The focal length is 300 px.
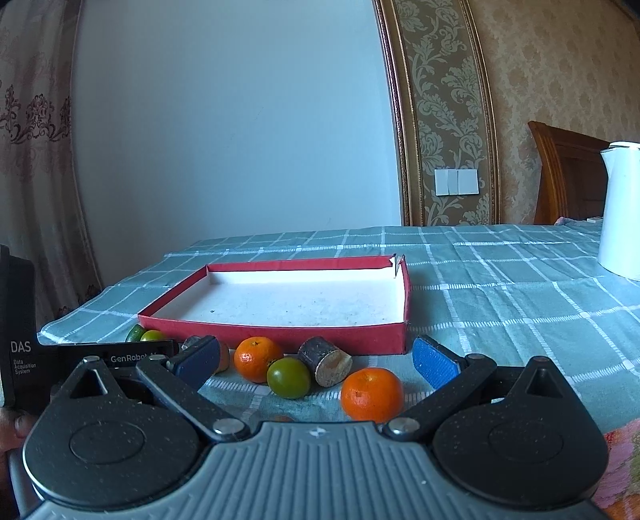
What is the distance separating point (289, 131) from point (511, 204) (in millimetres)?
888

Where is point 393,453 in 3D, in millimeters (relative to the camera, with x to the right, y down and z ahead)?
(15, 36, 48)

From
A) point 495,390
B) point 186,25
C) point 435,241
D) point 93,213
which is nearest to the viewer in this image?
point 495,390

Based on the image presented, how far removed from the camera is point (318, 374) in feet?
0.738

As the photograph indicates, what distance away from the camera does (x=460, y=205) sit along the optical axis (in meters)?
0.937

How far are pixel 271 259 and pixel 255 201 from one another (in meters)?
0.449

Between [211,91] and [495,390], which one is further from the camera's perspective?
[211,91]

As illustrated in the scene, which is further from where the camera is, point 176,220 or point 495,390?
point 176,220

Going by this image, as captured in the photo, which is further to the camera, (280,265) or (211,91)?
(211,91)

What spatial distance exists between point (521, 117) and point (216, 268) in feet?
4.062

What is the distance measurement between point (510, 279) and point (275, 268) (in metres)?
0.362

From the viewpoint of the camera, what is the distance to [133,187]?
0.943 meters

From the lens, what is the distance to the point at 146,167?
0.929m

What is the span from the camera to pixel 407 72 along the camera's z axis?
796 millimetres

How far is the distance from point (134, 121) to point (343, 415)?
3.836 feet

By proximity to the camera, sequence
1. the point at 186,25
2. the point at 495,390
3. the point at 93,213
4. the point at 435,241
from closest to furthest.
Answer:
the point at 495,390 < the point at 435,241 < the point at 186,25 < the point at 93,213

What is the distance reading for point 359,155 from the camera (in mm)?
932

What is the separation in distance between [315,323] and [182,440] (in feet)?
0.962

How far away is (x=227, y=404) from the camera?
223mm

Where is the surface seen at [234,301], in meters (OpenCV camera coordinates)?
(-0.117, 0.048, 0.412)

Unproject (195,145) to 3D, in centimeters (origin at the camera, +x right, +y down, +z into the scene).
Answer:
(-42.3, -42.4, 92.0)

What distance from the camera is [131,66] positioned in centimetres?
79.8

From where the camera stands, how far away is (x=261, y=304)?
0.396 m
